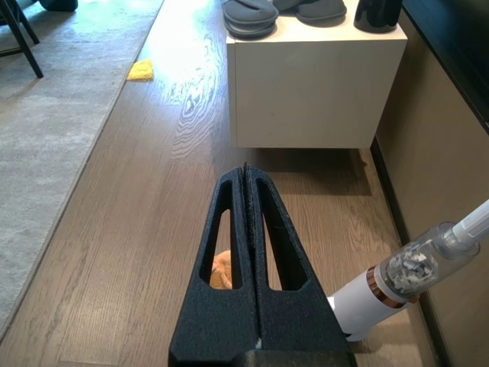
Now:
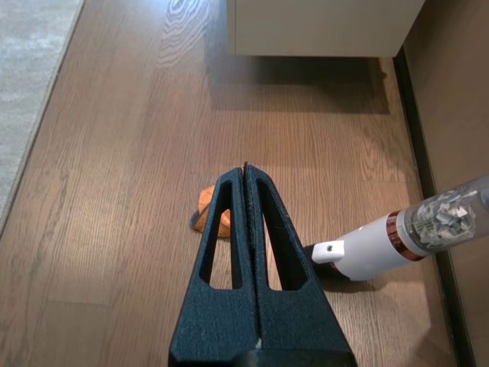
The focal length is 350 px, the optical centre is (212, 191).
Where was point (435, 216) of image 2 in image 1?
[403, 263]
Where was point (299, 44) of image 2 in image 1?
[289, 138]
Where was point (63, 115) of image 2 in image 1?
[88, 196]
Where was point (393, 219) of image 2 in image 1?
[371, 272]
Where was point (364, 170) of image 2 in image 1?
[353, 243]
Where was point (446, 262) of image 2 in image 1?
[434, 324]
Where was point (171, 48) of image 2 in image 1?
[183, 143]
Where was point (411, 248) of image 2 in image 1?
[389, 295]
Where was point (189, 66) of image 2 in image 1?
[197, 157]
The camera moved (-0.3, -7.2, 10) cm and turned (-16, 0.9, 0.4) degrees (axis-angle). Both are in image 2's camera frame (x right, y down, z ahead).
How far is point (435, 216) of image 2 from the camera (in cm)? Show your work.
In image 1: (403, 263)
Lens distortion: too large to triangulate
Depth ≈ 44.5 cm
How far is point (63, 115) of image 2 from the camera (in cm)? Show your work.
In image 1: (88, 196)
Lens distortion: small
Without the rotation = (88, 196) rotated by (16, -0.9, -0.4) degrees = (77, 97)
Disparity in y = 97 − 115 = -18 px
Pixels from centre = 97 − 191 = -94 px
Depth = (focal length × move down − pixels from centre × move ahead) ÷ disparity = (350 × (-7.2) − (-94) × 10) ÷ (-18) = (-2520 − (-940)) ÷ (-18) = -1580 ÷ (-18) = 87.8 cm
